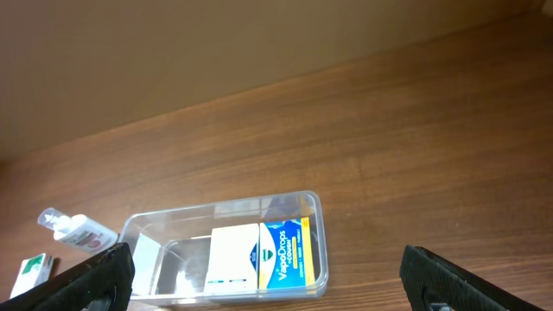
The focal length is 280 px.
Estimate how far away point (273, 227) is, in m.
0.443
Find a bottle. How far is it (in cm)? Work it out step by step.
Pixel: (79, 232)
Edge pixels: (71, 245), (83, 215)
Apparent span = sqrt((83 - 71)^2 + (245 - 215)^2) = 32 px
True span ≈ 6.0 cm
Depth = focal length * true span / apparent span = 280 * 6.0 / 32 = 52.5 cm
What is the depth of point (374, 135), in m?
0.547
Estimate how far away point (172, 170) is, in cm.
63.8
